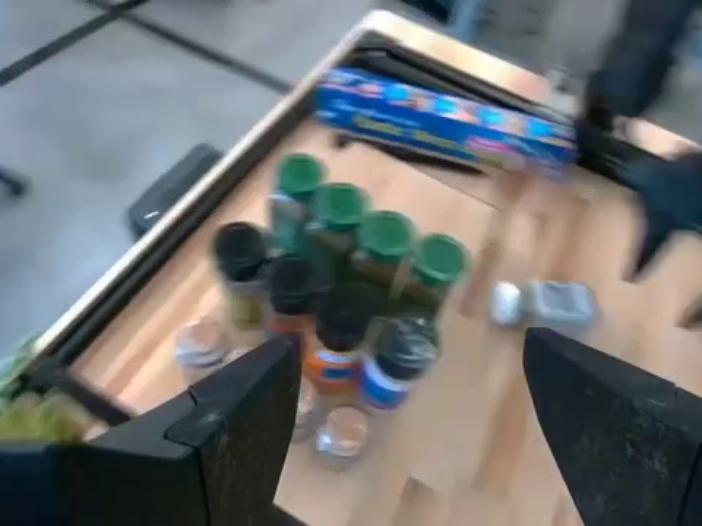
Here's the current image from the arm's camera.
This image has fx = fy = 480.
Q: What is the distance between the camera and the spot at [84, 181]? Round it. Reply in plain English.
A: The range from the camera to the spot at [84, 181] is 1.54 metres.
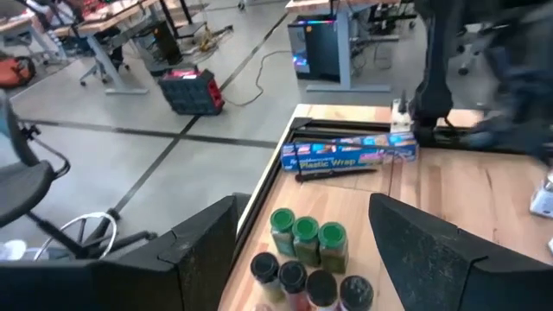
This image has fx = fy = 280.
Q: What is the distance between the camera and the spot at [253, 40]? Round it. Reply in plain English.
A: The range from the camera to the spot at [253, 40] is 3.90 metres.
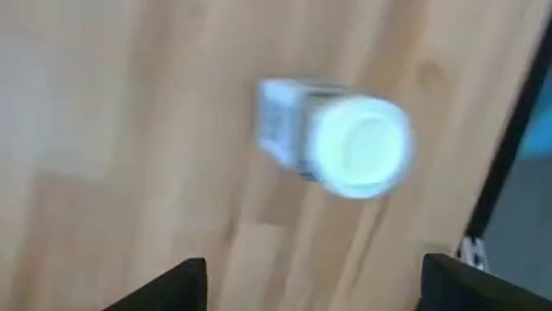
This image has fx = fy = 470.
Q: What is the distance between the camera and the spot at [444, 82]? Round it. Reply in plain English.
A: The range from the camera to the spot at [444, 82] is 0.33 metres.
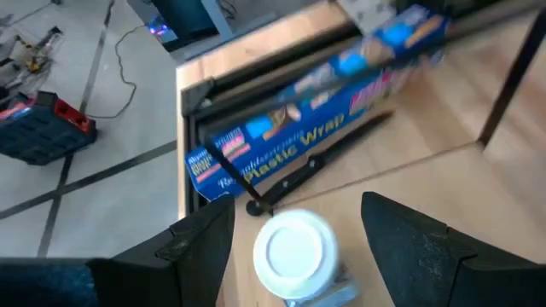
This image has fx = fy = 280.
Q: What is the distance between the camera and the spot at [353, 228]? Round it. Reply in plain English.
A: The range from the camera to the spot at [353, 228] is 0.24 metres.
